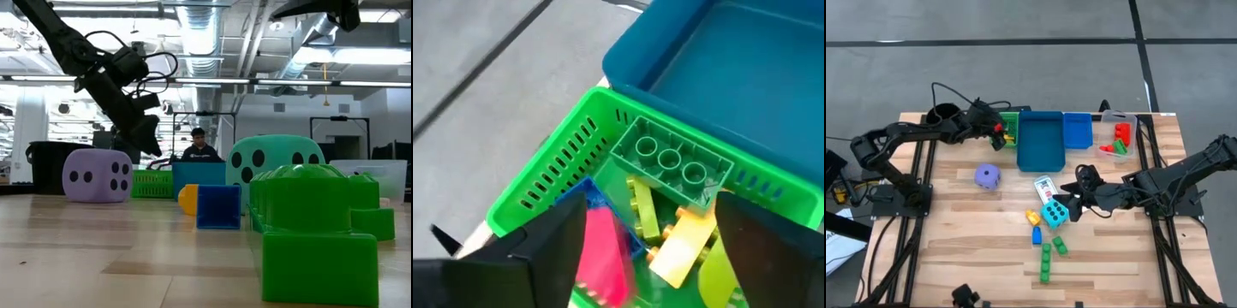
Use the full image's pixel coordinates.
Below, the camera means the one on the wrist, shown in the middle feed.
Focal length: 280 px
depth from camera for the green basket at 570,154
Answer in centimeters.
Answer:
19.7
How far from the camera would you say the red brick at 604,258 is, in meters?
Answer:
0.139
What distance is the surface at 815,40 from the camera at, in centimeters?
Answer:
23.6
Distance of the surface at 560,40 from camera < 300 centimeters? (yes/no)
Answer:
Yes.
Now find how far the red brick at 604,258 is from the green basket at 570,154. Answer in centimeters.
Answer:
8.2
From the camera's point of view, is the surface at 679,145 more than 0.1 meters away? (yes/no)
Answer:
Yes.
